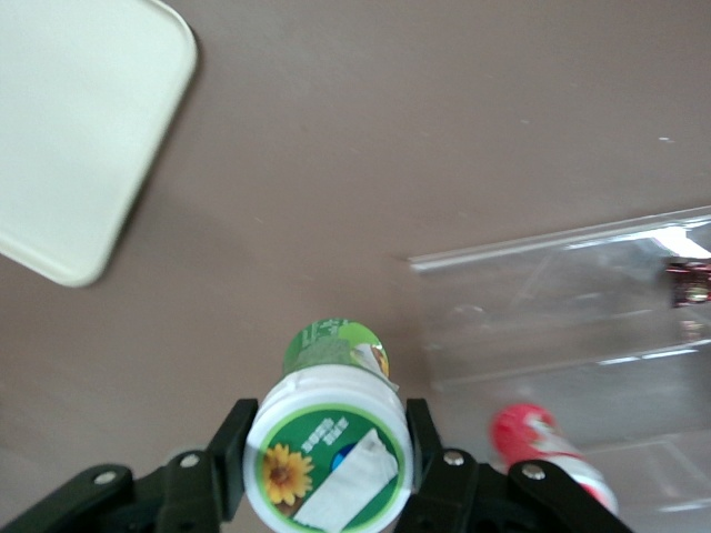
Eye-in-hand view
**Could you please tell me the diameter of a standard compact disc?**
A standard compact disc is 120 mm in diameter.

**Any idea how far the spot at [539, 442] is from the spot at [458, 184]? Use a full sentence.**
The spot at [539, 442] and the spot at [458, 184] sit about 21.8 centimeters from each other.

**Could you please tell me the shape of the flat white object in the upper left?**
Rectangular with rounded corners

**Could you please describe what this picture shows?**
A black gripper is around a white and green container with a flower on its label, near a clear plastic bin holding a red and white item, with a flat white object on the brownish surface.

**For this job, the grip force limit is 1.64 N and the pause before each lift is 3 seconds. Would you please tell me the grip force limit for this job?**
The grip force limit is 1.64 N.

